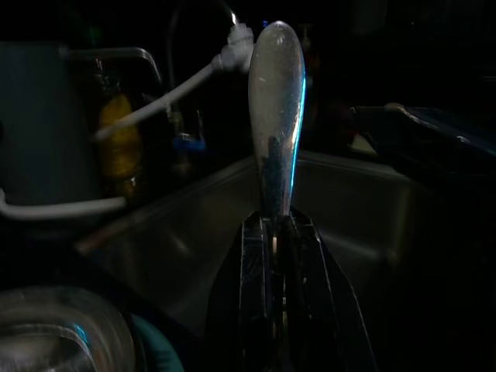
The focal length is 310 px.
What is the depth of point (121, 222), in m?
0.468
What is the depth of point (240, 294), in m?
0.069
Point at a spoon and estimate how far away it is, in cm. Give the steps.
Position in the image: (275, 116)
Opposite edges: (277, 22), (277, 214)
Span in the image = 214 - 22 = 192 px
Actual span ≈ 6.5 cm
Depth = focal length · actual span / span in the image = 310 · 6.5 / 192 = 10.5 cm
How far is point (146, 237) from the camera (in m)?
0.486
